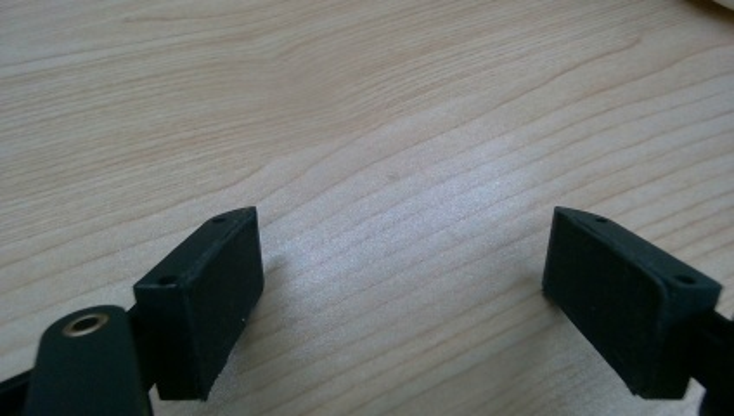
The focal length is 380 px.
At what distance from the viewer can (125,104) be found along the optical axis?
134mm

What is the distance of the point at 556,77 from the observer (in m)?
0.141

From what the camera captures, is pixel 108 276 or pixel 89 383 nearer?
pixel 89 383

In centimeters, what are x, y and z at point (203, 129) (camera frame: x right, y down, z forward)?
(-5.7, -2.7, 12.9)

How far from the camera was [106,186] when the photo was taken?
118 mm

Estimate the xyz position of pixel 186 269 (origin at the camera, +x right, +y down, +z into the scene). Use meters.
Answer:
(-0.029, 0.010, 0.060)

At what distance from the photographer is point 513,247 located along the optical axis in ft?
0.356

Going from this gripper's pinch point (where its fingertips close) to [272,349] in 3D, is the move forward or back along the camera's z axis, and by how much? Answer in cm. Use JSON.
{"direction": "back", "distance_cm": 1.8}

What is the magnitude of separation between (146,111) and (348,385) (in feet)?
0.377

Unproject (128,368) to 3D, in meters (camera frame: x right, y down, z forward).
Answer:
(-0.030, 0.020, 0.047)

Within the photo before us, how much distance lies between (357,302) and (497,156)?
2.61 inches

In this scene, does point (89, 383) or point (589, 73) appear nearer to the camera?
point (89, 383)

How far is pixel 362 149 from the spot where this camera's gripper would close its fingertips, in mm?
31

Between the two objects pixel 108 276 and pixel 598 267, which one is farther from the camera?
pixel 108 276

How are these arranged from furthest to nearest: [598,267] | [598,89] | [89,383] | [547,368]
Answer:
[598,89] > [547,368] > [598,267] > [89,383]

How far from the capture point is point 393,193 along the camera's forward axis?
0.117 meters

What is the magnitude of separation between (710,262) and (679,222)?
0.043 ft

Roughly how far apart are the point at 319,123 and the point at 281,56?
3.8 cm

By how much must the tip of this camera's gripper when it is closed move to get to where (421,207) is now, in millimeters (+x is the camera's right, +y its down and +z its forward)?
(7, -8, 1)

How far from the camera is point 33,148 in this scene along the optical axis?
125mm

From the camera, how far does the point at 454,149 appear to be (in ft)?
0.410

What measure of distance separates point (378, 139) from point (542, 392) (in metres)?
0.086

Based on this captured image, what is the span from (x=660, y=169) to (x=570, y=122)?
0.031 metres

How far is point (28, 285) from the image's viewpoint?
10.3 centimetres

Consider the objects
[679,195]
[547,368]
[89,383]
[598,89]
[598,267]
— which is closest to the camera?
[89,383]

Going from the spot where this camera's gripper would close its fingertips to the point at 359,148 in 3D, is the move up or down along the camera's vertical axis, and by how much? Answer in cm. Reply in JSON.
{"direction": "up", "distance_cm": 2.8}

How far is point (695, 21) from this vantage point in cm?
15.7
